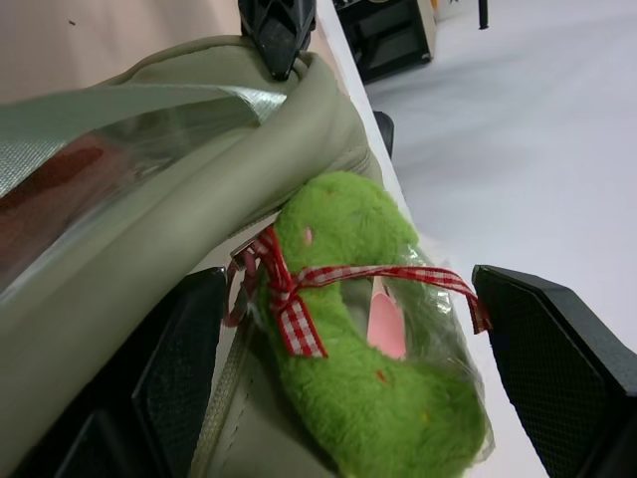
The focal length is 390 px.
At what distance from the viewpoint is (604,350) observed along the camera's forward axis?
6.1 cm

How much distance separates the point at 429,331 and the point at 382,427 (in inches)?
0.95

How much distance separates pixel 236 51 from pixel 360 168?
68mm

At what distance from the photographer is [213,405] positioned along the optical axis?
0.296 ft

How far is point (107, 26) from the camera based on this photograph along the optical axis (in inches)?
9.94

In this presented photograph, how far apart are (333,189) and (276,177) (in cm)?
2.2

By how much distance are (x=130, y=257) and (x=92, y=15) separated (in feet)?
0.847

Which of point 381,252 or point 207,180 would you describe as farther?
point 381,252

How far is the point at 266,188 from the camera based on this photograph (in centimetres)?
8.7

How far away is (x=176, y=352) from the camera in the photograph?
2.64 inches

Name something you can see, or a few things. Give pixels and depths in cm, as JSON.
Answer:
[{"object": "bright lime-green curved plush keychain", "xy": [372, 367], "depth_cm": 8.8}]

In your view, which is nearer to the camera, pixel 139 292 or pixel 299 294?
pixel 139 292

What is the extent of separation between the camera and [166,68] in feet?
0.500

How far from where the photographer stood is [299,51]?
0.146m

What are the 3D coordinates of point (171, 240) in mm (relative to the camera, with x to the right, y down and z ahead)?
(-24, 0, 65)

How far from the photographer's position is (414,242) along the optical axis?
10.4 centimetres

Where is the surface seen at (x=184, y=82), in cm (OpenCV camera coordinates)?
(-4.9, -6.0, 14.8)
